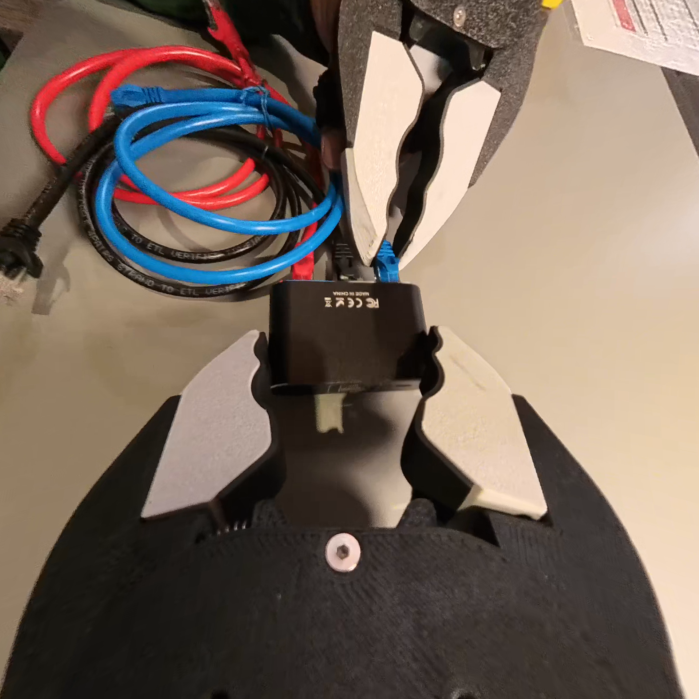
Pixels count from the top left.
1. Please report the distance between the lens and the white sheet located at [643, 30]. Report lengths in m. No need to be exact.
0.34 meters
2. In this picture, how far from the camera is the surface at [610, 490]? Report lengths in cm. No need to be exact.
17 centimeters
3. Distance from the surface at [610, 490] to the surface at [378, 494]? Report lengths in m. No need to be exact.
0.14 meters
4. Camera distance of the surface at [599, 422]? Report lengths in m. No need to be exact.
0.18 meters
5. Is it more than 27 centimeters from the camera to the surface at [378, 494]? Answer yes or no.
no
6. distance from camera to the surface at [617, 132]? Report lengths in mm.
276 millimeters
